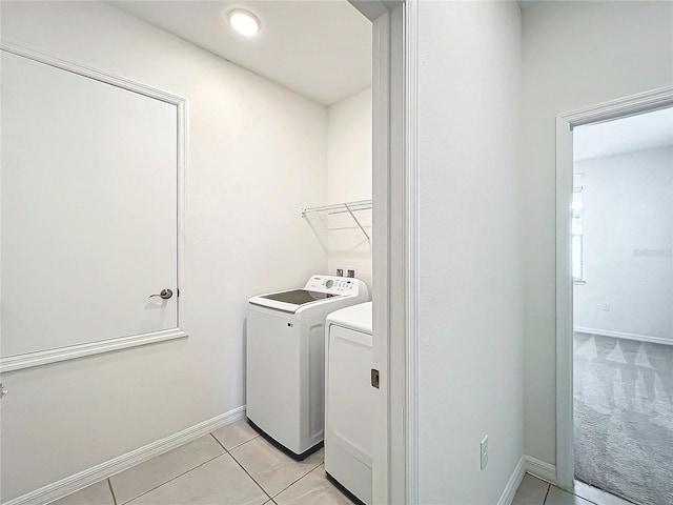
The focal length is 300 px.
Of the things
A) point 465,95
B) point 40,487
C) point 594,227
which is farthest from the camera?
point 594,227

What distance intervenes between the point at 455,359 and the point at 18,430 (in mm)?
2005

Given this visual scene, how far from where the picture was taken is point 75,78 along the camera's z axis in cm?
156

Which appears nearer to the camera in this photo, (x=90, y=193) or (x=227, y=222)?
(x=90, y=193)

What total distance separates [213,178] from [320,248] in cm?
110

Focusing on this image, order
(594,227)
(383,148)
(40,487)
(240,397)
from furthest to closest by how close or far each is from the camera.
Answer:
(594,227), (240,397), (40,487), (383,148)

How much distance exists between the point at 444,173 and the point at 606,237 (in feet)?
16.4

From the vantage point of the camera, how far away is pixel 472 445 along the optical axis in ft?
3.87

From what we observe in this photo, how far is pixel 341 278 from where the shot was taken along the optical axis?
239cm

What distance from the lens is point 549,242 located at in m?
1.66

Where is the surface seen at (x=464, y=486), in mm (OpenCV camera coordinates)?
(476, 872, 1117)

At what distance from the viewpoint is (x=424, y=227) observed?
899 mm

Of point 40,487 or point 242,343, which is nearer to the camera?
point 40,487

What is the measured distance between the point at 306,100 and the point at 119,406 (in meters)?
2.61

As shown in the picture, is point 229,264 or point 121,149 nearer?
point 121,149

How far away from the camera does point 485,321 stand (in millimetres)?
1278

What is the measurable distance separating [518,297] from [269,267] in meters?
1.73

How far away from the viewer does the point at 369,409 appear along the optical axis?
1.42 metres

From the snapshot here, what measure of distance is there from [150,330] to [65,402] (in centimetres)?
48

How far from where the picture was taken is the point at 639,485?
1603 mm

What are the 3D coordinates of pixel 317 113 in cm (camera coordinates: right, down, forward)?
(-18, -128, 275)

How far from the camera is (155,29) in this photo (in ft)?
5.95

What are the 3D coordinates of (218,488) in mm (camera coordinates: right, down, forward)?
(-623, 1242, 1578)
